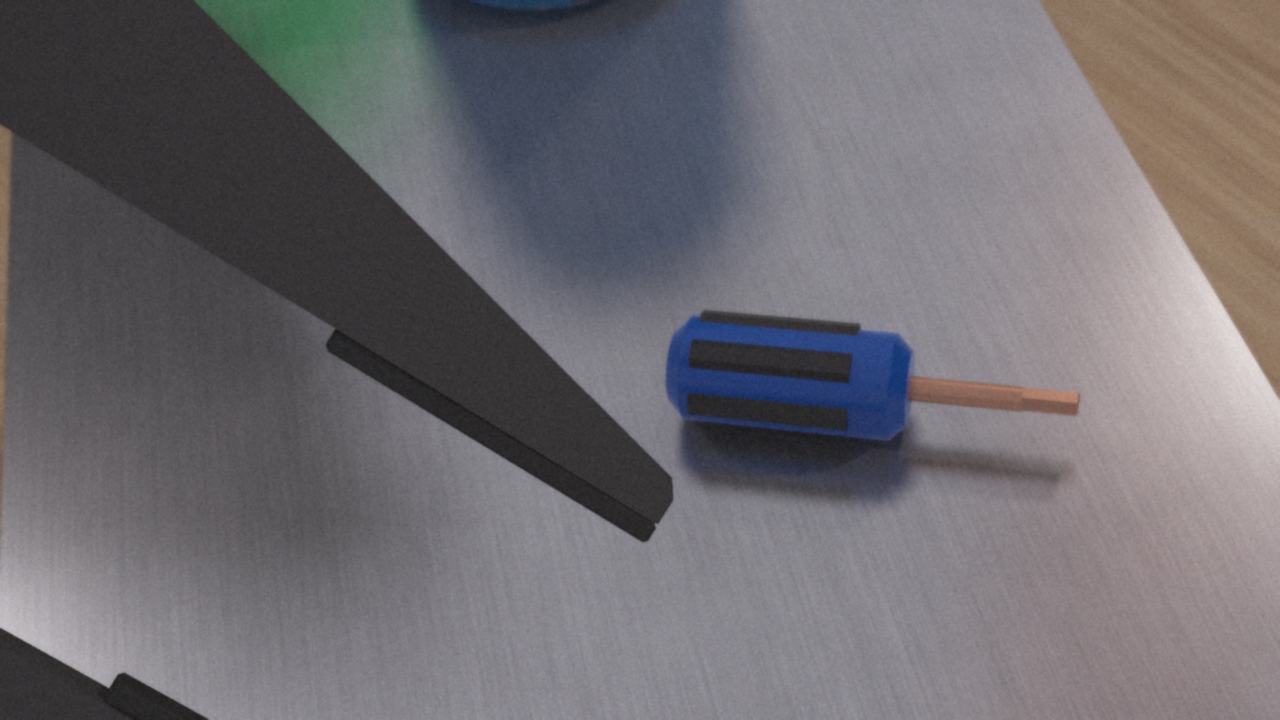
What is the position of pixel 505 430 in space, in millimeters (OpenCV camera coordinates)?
(-14, 7, 178)

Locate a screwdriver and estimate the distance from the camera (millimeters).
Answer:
(817, 379), 310 millimeters

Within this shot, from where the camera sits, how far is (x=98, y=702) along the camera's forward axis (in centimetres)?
17.4

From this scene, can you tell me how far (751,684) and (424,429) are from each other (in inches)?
3.41

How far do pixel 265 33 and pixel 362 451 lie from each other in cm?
13.7

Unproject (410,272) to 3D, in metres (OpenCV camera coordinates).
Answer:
(-0.023, -0.009, 0.175)

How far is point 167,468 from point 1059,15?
0.22 metres

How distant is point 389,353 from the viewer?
176mm

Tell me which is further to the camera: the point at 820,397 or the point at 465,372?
the point at 820,397

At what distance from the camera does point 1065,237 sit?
0.35 meters

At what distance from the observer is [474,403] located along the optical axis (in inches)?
6.99

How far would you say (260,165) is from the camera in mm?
172

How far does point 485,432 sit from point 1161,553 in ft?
0.54

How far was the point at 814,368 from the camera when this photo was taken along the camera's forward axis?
0.31 m

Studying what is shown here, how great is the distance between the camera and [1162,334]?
1.081 ft

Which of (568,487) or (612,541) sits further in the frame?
(612,541)

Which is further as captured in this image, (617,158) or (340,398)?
(617,158)

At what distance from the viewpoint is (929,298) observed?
34.3 centimetres
